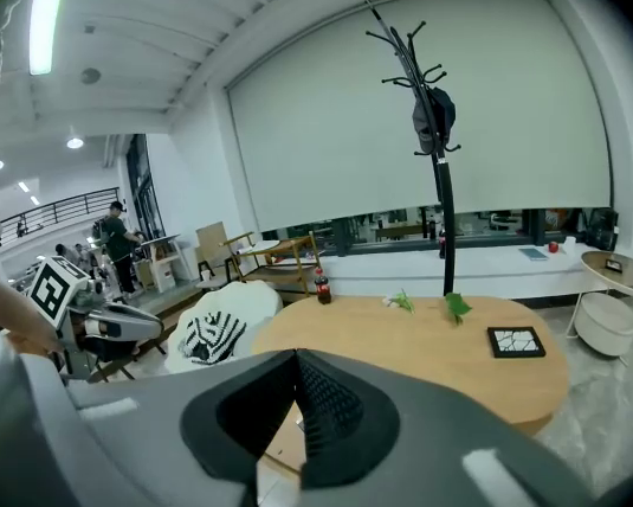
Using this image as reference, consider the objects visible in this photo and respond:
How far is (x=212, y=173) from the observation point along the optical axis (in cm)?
170.8

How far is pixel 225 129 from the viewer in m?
1.54

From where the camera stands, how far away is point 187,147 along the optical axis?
1781 millimetres

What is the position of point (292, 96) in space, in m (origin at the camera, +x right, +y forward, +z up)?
(-0.177, 1.280, 1.390)

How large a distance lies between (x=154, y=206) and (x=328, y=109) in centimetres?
479.8

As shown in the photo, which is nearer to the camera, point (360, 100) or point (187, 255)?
point (360, 100)

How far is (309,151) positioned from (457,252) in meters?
1.41

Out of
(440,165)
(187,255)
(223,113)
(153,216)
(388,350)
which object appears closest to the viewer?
(388,350)

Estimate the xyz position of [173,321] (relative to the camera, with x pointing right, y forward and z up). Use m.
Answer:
(-1.516, 1.481, -0.728)

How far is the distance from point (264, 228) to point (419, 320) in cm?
170.3

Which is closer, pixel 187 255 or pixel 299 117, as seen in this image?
pixel 299 117

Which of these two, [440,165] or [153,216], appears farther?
[153,216]

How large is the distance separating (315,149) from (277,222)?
2.569 feet

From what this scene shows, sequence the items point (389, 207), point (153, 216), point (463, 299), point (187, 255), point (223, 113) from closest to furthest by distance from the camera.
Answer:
point (463, 299)
point (389, 207)
point (223, 113)
point (187, 255)
point (153, 216)

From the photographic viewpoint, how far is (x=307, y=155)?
56.02 inches

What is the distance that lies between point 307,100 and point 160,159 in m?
2.77

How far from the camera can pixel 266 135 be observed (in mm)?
1513

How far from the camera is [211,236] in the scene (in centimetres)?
202.5

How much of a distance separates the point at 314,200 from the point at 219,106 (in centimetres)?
154.1

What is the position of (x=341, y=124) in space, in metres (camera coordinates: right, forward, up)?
(0.209, 1.223, 0.993)

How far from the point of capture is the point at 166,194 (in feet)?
7.83

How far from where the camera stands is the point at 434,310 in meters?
0.55

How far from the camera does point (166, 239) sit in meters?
1.98
